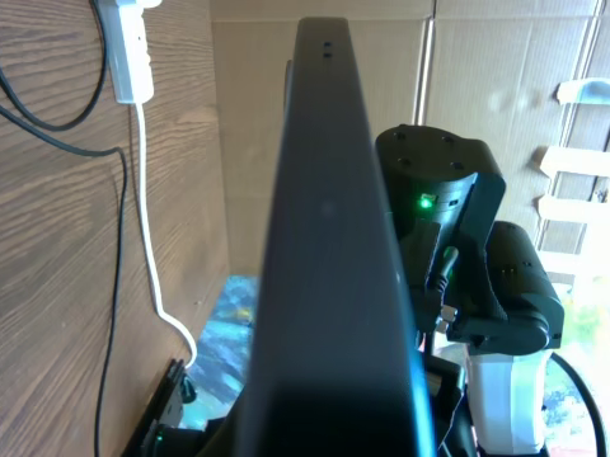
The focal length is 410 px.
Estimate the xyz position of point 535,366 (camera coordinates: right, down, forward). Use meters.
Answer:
(0.175, 0.105, 0.319)

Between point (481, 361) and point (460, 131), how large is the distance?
0.70 meters

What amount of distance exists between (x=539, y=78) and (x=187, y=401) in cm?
92.0

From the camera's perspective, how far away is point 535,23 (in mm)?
823

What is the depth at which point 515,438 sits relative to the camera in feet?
1.20

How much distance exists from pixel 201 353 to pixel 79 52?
0.96 metres

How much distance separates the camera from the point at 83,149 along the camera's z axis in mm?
413

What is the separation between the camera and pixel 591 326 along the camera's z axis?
108.4cm

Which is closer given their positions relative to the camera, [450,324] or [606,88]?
[450,324]

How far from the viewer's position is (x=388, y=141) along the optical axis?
23.5cm

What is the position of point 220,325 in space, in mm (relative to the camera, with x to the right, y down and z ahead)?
(-238, 273, 1150)

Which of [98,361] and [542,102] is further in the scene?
[542,102]

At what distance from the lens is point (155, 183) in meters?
0.60

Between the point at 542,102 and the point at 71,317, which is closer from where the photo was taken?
the point at 71,317

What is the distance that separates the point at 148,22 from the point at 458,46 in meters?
0.61

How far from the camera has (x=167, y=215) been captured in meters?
0.64

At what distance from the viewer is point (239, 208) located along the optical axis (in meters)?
1.01
